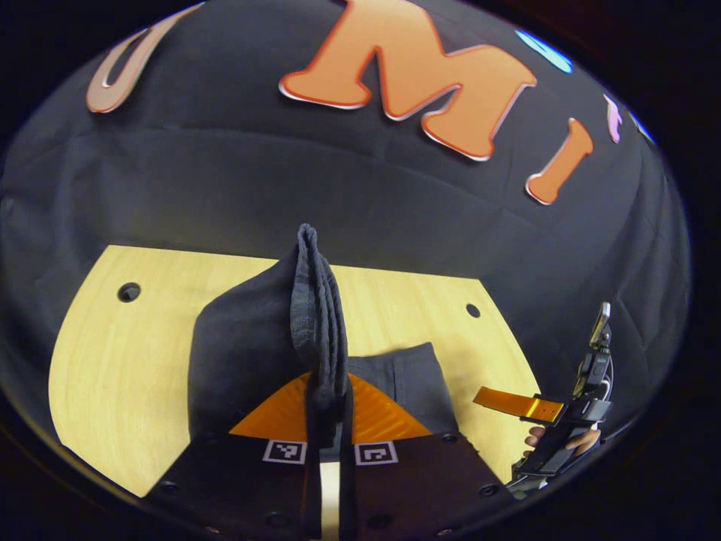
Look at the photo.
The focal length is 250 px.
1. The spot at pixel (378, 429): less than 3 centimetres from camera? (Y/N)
N
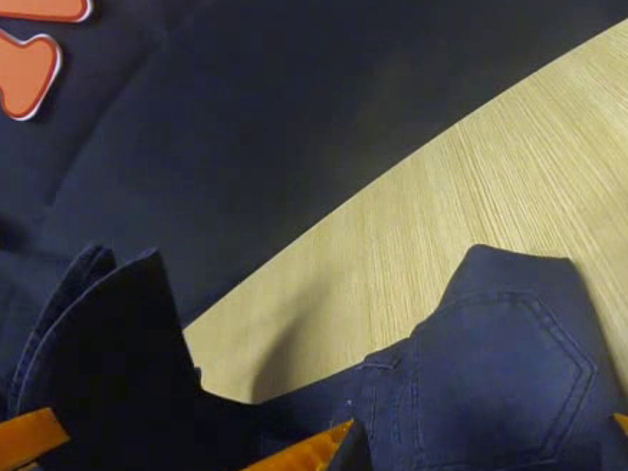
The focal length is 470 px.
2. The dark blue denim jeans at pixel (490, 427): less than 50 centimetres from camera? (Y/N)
Y
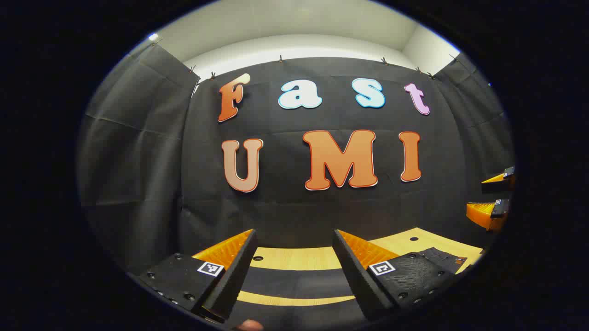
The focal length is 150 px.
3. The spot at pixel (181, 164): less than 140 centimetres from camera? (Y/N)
Y
